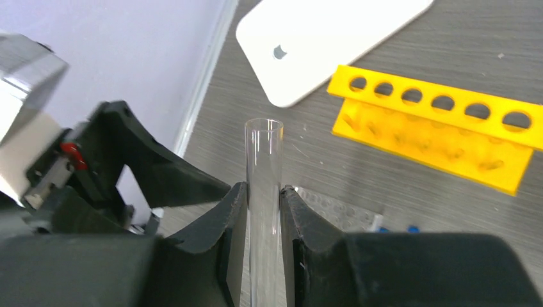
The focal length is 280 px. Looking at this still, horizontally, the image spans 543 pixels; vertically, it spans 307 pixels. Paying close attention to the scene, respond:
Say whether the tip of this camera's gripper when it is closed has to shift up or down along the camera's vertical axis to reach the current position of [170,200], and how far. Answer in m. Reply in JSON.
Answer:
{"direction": "down", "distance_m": 0.020}

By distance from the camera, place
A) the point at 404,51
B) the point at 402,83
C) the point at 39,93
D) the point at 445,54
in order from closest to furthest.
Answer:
the point at 39,93 → the point at 402,83 → the point at 445,54 → the point at 404,51

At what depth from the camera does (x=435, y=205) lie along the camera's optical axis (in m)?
0.357

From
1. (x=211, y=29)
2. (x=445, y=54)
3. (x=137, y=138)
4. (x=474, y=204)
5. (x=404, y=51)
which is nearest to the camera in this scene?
(x=137, y=138)

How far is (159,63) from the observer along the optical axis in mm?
562

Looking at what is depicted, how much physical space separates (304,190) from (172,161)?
266 mm

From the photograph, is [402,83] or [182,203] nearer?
[182,203]

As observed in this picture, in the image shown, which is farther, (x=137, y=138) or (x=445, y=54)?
(x=445, y=54)

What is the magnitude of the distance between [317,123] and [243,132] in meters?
0.146

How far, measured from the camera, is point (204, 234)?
80 millimetres

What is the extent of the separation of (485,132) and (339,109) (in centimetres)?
20.4

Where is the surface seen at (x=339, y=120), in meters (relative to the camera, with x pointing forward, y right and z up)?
(0.421, 0.109, 0.055)

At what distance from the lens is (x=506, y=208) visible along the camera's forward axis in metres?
0.322

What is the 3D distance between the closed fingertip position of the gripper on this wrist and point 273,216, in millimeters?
16

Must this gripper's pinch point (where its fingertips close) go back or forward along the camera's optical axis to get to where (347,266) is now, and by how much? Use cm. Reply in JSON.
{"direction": "back", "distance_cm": 10.7}

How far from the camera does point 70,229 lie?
0.132 metres

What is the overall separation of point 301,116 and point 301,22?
172mm

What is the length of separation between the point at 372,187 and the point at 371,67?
18.3cm

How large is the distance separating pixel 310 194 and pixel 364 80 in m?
0.187

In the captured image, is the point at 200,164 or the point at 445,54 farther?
the point at 200,164

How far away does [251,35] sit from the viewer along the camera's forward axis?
1.758 ft

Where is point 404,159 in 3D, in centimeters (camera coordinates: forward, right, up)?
(38.2, 18.9, -0.4)

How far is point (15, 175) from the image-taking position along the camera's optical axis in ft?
0.460

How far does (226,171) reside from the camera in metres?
0.528

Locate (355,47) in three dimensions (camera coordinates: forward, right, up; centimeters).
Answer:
(43.3, 13.8, 17.3)

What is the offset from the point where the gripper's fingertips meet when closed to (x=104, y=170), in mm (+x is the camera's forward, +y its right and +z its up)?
(40, -110, 9)

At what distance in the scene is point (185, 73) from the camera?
61.5 cm
